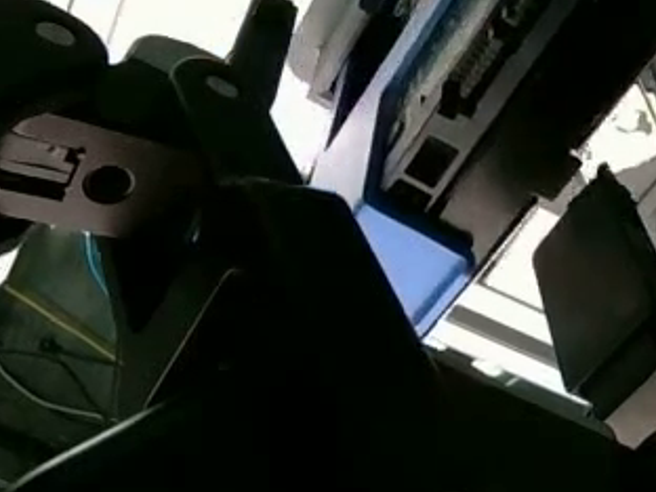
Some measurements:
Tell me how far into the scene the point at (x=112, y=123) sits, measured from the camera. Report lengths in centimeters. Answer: roughly 10.5 cm
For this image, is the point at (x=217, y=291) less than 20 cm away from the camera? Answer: yes
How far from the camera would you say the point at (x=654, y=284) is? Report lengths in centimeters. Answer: roughly 12.5 cm
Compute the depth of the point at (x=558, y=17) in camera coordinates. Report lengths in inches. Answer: roughly 4.4 in
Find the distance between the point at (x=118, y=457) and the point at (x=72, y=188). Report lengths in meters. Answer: roughly 0.046 m
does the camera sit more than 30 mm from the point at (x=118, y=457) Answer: yes
